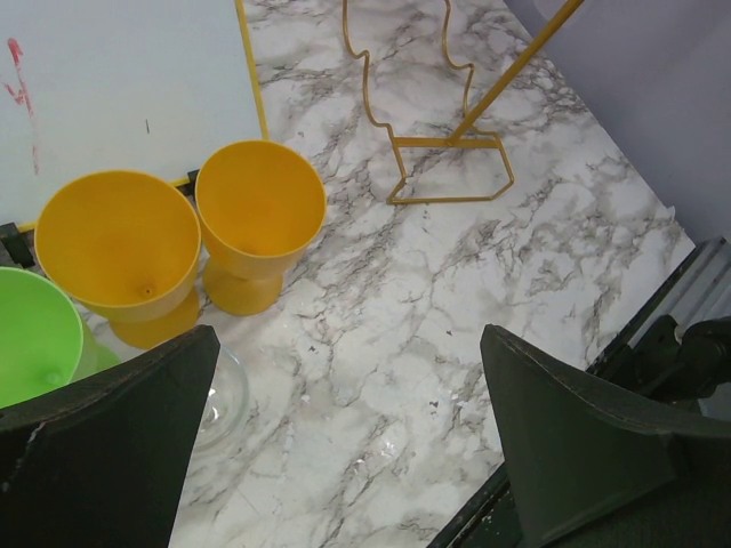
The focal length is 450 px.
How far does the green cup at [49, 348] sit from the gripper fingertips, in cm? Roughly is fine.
26
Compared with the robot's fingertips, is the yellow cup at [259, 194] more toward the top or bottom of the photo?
top
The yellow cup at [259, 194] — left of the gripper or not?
yes
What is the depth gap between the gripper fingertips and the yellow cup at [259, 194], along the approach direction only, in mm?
187
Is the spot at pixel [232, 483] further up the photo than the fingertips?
no
